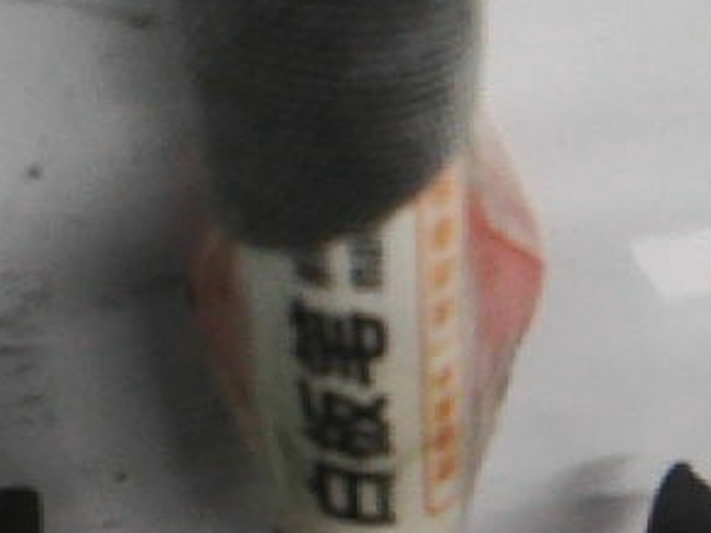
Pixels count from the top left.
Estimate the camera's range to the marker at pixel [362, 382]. Depth: 8.1 centimeters.
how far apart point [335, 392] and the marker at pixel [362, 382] Roughly 0.2 centimeters.
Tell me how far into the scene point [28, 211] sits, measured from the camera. I'd estimate 10.2 centimeters.
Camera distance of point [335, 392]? Approximately 8.2 centimeters.
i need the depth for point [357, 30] Somewhere near 6.5 centimeters.
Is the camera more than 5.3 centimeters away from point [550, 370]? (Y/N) Y
